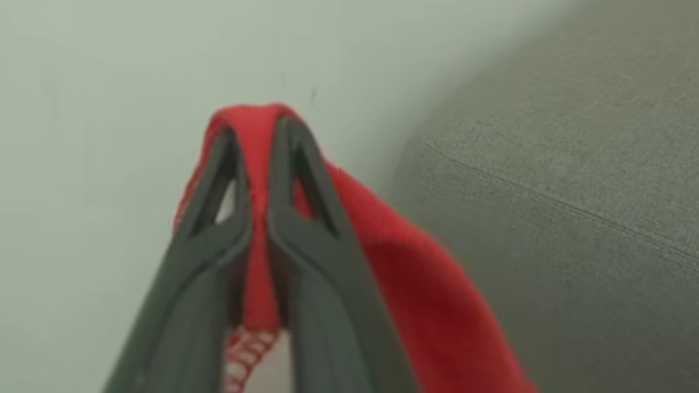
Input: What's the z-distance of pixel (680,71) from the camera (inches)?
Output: 25.4 in
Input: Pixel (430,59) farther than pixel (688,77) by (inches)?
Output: 9.0 in
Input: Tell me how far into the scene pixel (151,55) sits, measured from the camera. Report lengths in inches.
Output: 23.2 in
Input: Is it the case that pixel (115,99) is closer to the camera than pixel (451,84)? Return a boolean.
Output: true
